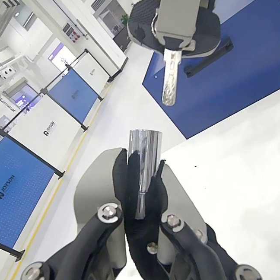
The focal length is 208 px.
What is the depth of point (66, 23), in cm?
486.2
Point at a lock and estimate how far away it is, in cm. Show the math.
Position in the image: (144, 155)
Edges: (138, 219), (145, 129)
Span in the image = √((145 − 138)² + (219 − 129)²) = 90 px
Real span ≈ 5.0 cm
Depth = focal length × real span / span in the image = 208 × 5.0 / 90 = 11.6 cm
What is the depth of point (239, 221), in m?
0.388
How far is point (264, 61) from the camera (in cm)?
54.7
